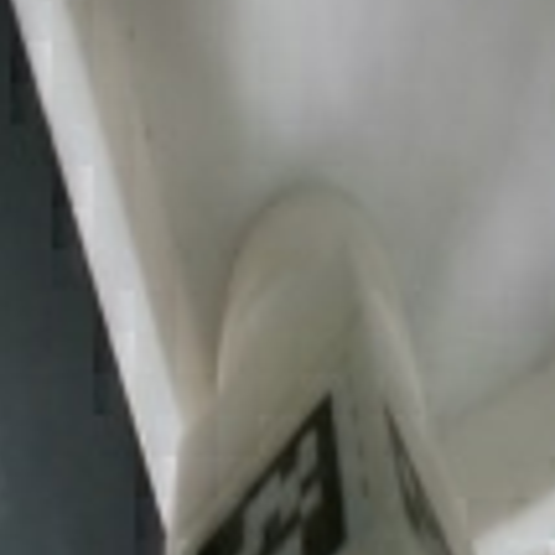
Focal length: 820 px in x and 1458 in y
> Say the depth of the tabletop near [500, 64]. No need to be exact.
About 144 mm.
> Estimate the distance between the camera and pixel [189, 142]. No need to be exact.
About 146 mm.
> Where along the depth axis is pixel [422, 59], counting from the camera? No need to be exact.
About 144 mm.
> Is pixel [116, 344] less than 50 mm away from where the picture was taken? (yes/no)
No.
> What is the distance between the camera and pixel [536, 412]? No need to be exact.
About 148 mm.
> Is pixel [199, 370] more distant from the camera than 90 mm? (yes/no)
Yes.
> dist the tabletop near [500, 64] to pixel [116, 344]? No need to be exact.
About 72 mm.
